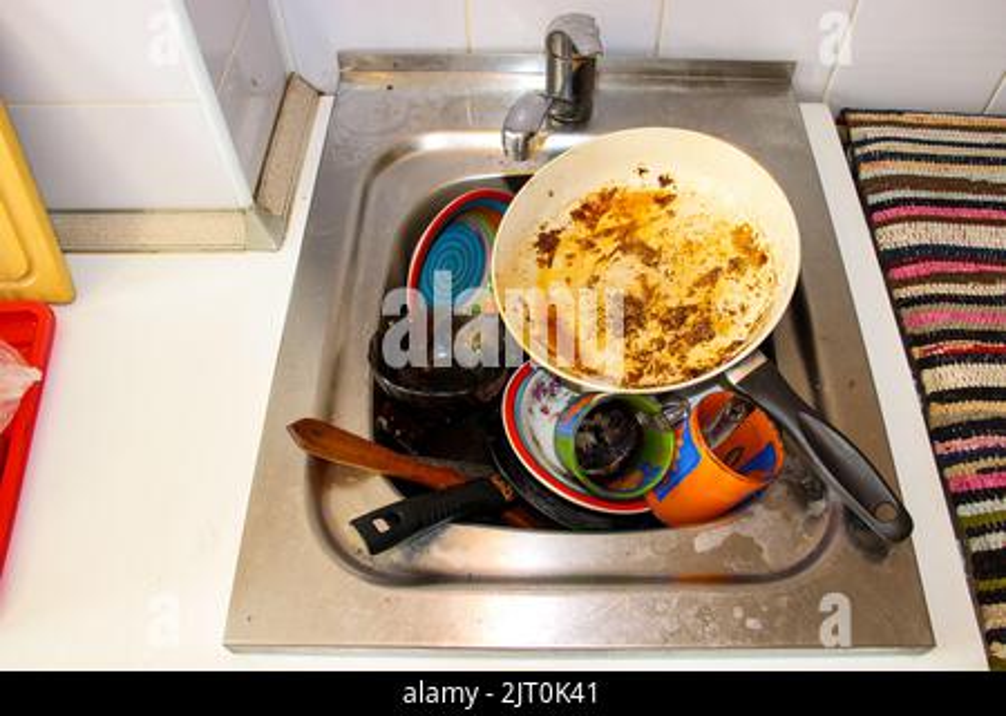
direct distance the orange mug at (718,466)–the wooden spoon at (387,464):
25.2 centimetres.
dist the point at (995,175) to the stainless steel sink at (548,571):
55.7 centimetres.
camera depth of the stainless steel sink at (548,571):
88.9 centimetres.
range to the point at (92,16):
90.0 centimetres.
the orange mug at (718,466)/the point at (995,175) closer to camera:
The orange mug at (718,466).
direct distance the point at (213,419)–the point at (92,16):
31.9 centimetres.
